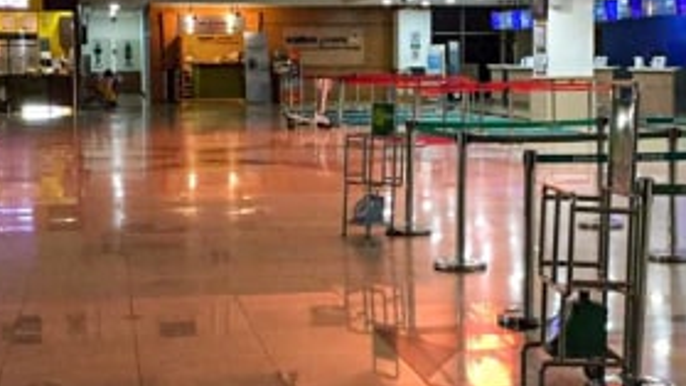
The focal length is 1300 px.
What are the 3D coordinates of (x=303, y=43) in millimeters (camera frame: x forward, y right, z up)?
(45404, -1370, 5259)

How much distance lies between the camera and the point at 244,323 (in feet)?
25.5

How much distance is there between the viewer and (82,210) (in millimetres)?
13329

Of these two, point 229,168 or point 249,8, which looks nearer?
point 229,168

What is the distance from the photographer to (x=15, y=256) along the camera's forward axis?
33.9 feet

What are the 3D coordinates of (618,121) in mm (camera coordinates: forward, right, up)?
(6013, 1289, 334)

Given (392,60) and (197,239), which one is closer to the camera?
(197,239)

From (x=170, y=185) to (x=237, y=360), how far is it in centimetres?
901

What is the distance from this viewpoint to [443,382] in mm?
6341

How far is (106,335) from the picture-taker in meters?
7.47

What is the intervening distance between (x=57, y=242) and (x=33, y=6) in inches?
962

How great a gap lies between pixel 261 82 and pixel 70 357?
1384 inches

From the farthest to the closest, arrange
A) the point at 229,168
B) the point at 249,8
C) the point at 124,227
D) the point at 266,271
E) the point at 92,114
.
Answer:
the point at 249,8 > the point at 92,114 > the point at 229,168 > the point at 124,227 > the point at 266,271

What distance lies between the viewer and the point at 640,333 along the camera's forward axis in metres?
6.14

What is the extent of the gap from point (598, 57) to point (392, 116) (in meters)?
28.8

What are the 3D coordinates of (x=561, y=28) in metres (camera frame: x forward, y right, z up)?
(28.85, 4.91, 3.70)

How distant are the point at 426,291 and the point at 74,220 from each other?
16.3ft

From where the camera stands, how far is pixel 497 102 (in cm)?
3957

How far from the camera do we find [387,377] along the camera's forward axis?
6.46m

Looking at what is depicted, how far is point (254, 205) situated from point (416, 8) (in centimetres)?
3120

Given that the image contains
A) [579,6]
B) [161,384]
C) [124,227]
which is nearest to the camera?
[161,384]

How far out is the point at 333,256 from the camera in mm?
10188

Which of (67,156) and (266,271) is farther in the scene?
(67,156)
